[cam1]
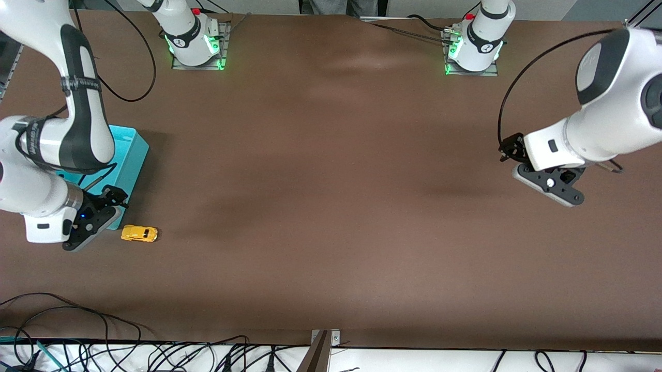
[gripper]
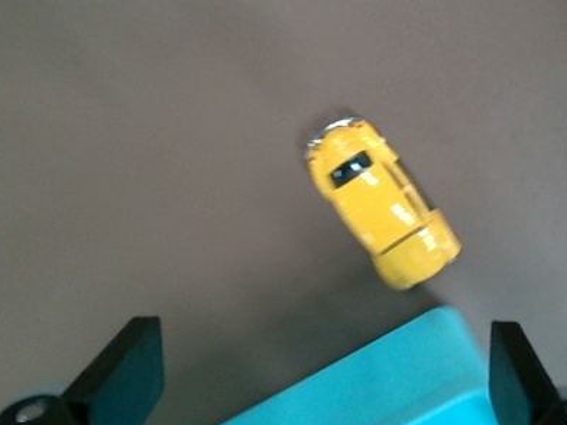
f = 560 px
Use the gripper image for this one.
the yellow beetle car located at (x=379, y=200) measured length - 10.5 cm.
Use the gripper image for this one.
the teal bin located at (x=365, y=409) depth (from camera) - 28.1 cm.
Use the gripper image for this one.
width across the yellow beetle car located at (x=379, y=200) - 4.7 cm.
